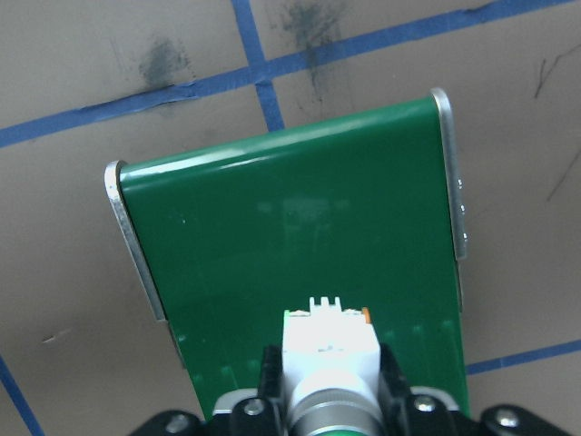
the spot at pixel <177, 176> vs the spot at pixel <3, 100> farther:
the spot at pixel <3, 100>
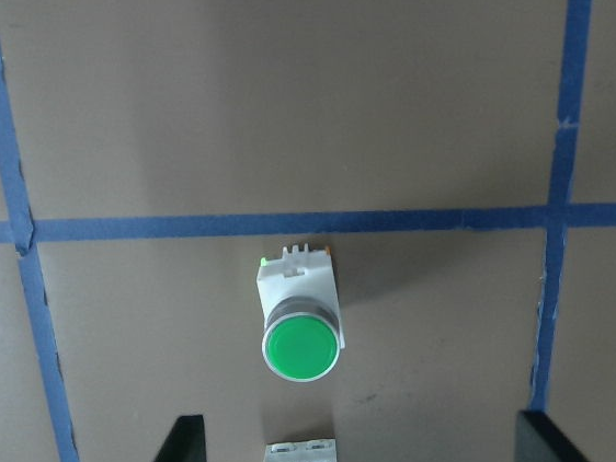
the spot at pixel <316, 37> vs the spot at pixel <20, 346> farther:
the spot at pixel <20, 346>
